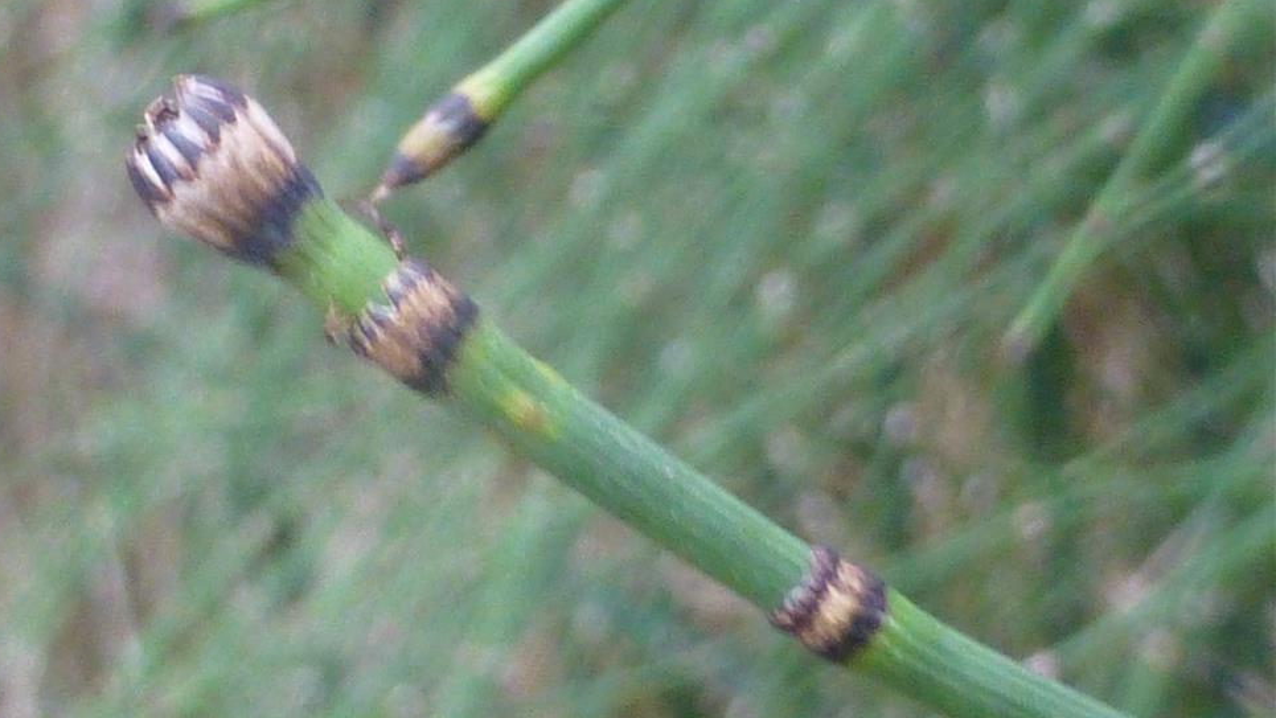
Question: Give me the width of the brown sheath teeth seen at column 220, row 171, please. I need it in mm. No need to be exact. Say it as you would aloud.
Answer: Nine millimetres.

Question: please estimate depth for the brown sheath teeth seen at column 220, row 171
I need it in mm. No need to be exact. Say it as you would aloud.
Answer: One hundred fifty-seven millimetres.

